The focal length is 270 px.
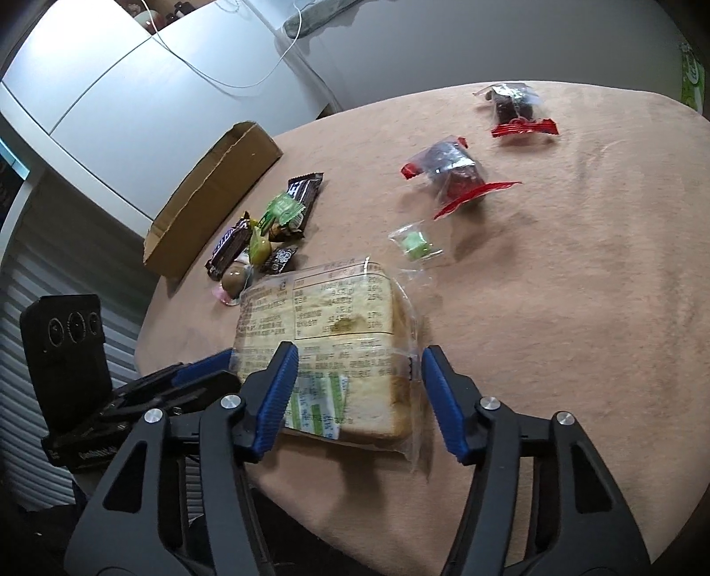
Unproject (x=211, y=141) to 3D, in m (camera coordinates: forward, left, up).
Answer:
(0.489, 0.325, 0.311)

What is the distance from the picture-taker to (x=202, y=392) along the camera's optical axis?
0.394 feet

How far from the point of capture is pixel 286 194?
237 mm

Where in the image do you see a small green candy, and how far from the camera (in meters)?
(415, 242), 0.158 meters

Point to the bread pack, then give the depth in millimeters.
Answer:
[320, 328], 123 millimeters

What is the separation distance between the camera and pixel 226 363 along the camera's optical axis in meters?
0.169

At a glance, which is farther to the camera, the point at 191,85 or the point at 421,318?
the point at 191,85

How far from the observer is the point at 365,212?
20.6cm

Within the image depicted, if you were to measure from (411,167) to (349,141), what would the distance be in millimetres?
128

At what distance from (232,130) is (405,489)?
1.818 feet

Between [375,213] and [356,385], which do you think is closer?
[356,385]

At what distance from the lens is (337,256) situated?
7.81 inches

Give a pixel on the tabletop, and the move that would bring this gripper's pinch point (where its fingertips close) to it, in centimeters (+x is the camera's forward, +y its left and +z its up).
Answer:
(555, 310), offset (-2.2, -9.5, 2.2)

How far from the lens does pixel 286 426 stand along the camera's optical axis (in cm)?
11.6

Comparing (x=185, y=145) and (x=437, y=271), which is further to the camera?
(x=185, y=145)

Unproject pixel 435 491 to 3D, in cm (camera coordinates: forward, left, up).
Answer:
(9.5, -3.6, -9.8)

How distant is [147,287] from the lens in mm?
514

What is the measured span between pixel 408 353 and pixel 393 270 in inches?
2.73

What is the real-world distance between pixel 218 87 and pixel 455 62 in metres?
0.578

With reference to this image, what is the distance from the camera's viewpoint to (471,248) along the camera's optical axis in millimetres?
148
